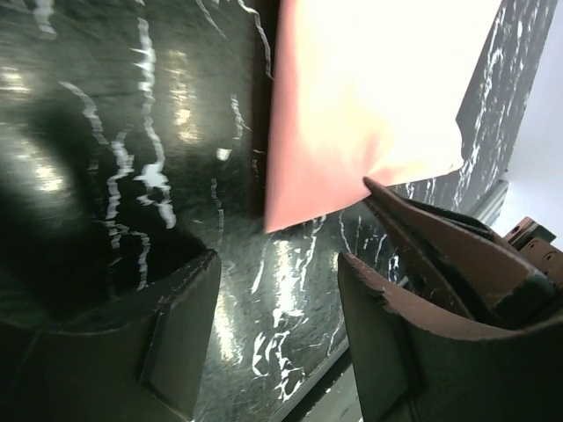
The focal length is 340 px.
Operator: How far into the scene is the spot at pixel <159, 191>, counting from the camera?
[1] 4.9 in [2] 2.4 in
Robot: [1] 4.9 in
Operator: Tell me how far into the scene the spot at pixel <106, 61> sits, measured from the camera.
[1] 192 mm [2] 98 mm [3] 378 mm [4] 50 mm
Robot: [2] 98 mm
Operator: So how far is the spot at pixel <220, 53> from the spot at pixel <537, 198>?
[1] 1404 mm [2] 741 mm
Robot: [2] 741 mm
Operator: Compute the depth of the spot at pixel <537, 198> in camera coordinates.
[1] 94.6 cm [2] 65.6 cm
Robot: [2] 65.6 cm
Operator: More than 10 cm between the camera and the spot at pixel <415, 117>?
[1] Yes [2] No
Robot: [1] Yes
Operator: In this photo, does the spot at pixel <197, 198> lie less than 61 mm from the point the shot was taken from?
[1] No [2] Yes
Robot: [1] No
